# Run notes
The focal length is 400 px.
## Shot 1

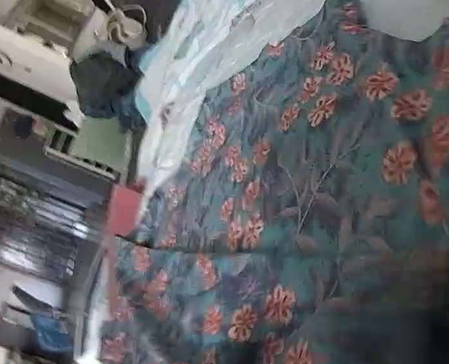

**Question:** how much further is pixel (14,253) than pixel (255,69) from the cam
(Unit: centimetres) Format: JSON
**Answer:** {"estimate_cm": 394.5}

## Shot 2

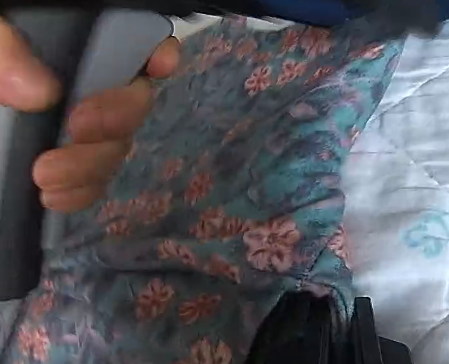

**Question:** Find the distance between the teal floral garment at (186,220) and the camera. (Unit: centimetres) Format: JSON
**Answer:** {"estimate_cm": 17.8}

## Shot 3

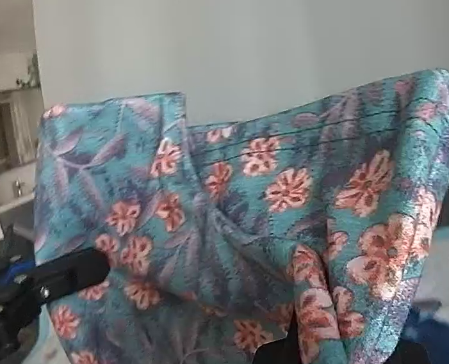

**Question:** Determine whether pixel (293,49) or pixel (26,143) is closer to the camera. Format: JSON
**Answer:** {"estimate": "pixel (293,49)"}

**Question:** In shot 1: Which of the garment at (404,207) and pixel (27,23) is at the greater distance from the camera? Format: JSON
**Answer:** {"estimate": "pixel (27,23)"}

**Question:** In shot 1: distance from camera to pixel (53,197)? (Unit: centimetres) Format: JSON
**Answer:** {"estimate_cm": 441.2}

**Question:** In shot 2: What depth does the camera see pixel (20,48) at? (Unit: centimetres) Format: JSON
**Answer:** {"estimate_cm": 10.4}

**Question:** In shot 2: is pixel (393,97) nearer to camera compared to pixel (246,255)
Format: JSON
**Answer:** {"estimate": false}

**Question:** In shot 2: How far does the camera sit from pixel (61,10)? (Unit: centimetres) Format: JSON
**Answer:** {"estimate_cm": 10.5}

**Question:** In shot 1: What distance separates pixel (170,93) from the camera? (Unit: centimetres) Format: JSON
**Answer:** {"estimate_cm": 75.2}

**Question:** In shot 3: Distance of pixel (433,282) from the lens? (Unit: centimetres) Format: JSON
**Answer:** {"estimate_cm": 76.9}

